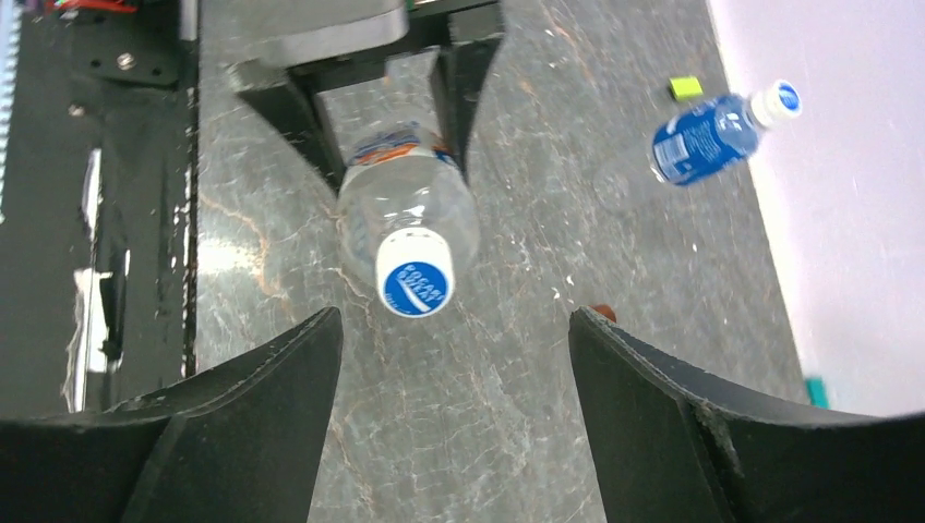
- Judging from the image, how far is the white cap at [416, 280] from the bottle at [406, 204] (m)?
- about 0.042 m
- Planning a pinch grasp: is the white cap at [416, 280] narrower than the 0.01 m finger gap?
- no
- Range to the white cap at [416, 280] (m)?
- about 0.178 m
